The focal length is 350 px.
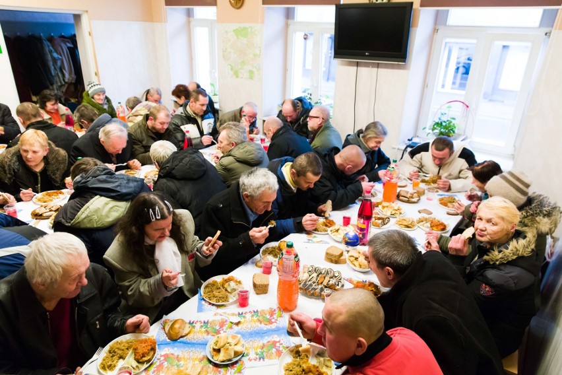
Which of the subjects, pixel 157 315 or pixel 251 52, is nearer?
pixel 157 315

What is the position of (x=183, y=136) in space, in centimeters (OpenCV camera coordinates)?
(-145, -76, 525)

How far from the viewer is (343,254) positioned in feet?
8.88

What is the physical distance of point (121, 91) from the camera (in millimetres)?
7977

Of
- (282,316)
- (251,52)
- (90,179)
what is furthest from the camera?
(251,52)

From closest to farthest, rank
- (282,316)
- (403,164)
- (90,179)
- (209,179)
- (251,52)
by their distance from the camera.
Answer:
(282,316) → (90,179) → (209,179) → (403,164) → (251,52)

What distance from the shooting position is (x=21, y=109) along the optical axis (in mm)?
4355

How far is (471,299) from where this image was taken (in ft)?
6.51

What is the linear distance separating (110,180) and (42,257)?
3.33 ft

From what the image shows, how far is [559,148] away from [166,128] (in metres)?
4.95

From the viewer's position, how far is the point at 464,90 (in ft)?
17.7

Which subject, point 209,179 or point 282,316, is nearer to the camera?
point 282,316

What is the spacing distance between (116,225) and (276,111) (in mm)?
5428

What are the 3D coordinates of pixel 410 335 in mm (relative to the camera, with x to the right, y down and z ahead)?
(608, 695, 1662)

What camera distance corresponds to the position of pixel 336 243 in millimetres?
2953

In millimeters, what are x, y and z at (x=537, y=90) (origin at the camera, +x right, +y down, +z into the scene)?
(3101, -1177, 4285)

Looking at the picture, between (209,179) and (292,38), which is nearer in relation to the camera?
(209,179)

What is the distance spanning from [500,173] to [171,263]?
128 inches

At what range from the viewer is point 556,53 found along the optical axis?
4.06 metres

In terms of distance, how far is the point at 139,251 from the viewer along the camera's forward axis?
7.26ft

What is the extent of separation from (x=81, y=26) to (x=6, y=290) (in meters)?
7.17

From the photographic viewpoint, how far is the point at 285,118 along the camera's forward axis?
231 inches

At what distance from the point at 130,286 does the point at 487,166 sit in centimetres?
336
